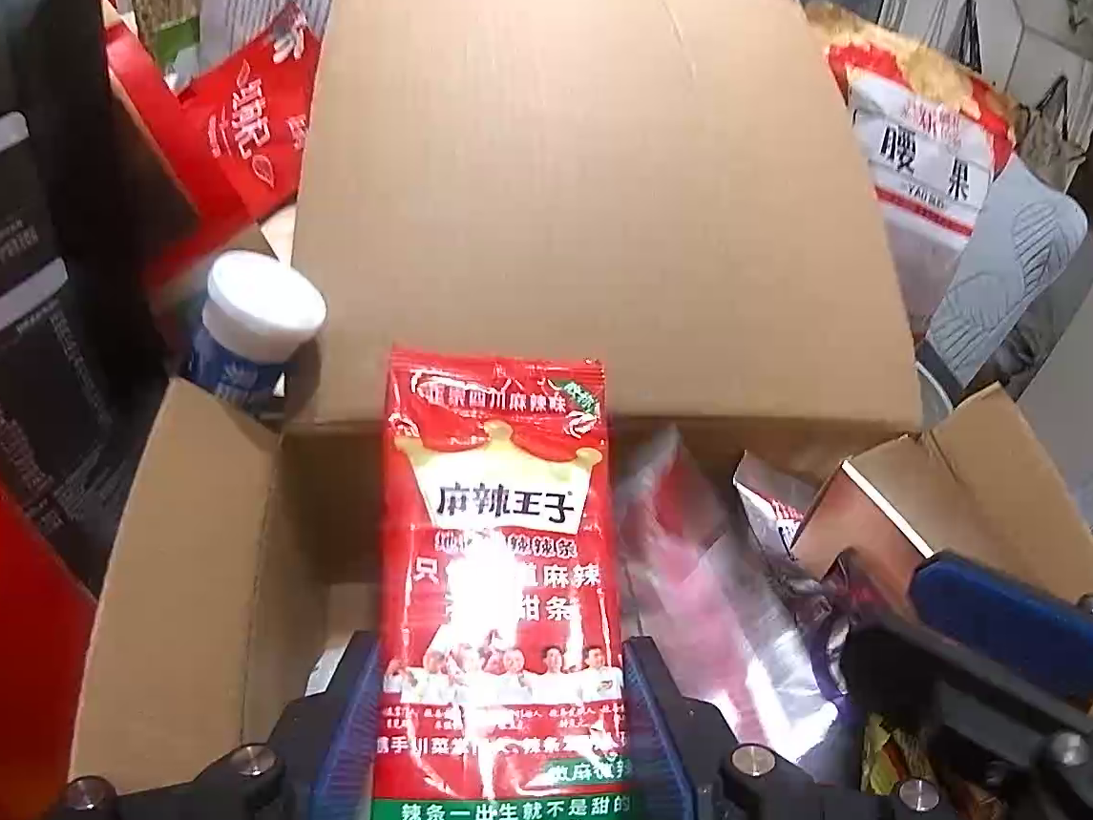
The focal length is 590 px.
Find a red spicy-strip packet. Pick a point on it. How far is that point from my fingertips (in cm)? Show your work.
Where the fingertips would meet: at (495, 648), depth ~ 13.1 cm
Red spicy-strip packet: at (500, 613), depth ~ 11.8 cm
Ahead = object depth - fingertip depth = 11.8 - 13.1 = -1.3 cm
Right of the fingertips ~ 0.1 cm
Down from the fingertips ~ -1.1 cm
Total distance = sqrt(ahead**2 + right**2 + down**2) = sqrt((-1.3)**2 + 0.1**2 + (-1.1)**2) = 1.7 cm
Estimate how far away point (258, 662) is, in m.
0.12
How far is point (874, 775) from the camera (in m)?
0.12
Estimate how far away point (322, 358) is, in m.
0.16
